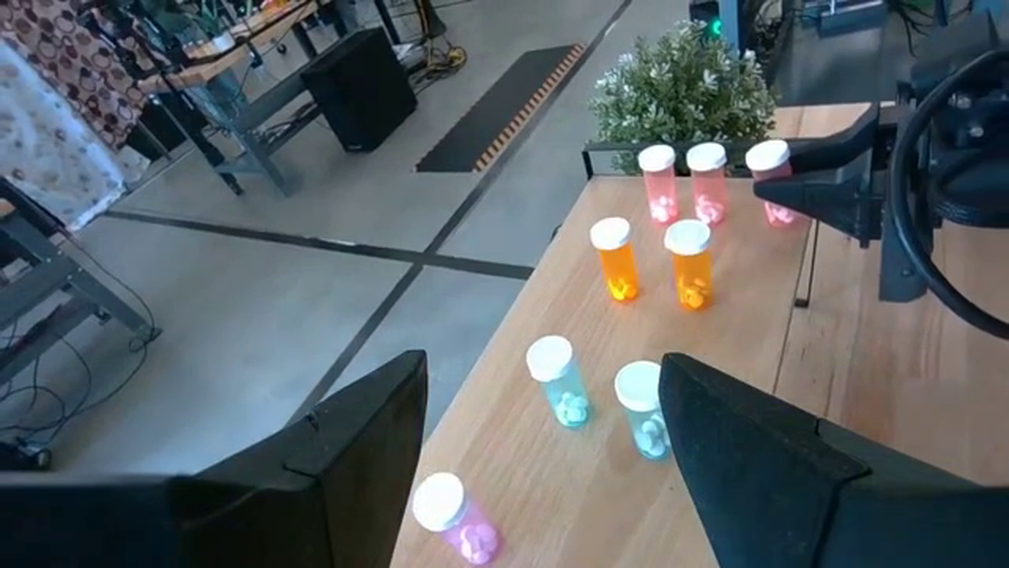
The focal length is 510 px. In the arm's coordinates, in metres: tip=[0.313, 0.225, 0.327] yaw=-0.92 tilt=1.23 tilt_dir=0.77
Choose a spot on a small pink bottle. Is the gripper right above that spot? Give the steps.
Small pink bottle: pixel (450, 515)
Where the gripper would land: below the image
Offset right in the image ≈ -0.086 m
Offset up in the image ≈ 0.043 m
Image right, in the arm's axes = (cos(yaw), sin(yaw)) = (cos(-0.92), sin(-0.92)) = (0.606, -0.796)
Image up, in the arm's axes = (-sin(yaw), cos(yaw)) = (0.796, 0.606)
Move = offset right × image right + offset up × image up = -0.086 × (0.606, -0.796) + 0.043 × (0.796, 0.606) = (-0.018, 0.095) m
Target = tip + move = (0.313, 0.225) + (-0.018, 0.095) = (0.295, 0.320) m
Distance to move = √((-0.018)² + 0.095²) = 0.097 m
Lined up (within 0.02 m)? 0.097 ≥ 0.02, so no
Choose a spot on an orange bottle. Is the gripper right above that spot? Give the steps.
Orange bottle: pixel (610, 231)
Where the gripper would land: below the image
Offset right in the image ≈ 0.020 m
Offset up in the image ≈ 0.217 m
Image right, in the arm's axes = (cos(yaw), sin(yaw)) = (cos(-0.92), sin(-0.92)) = (0.606, -0.796)
Image up, in the arm's axes = (-sin(yaw), cos(yaw)) = (0.796, 0.606)
Move = offset right × image right + offset up × image up = 0.020 × (0.606, -0.796) + 0.217 × (0.796, 0.606) = (0.185, 0.116) m
Target = tip + move = (0.313, 0.225) + (0.185, 0.116) = (0.498, 0.341) m
Distance to move = √(0.185² + 0.116²) = 0.218 m
Lined up (within 0.02 m)? 0.218 ≥ 0.02, so no
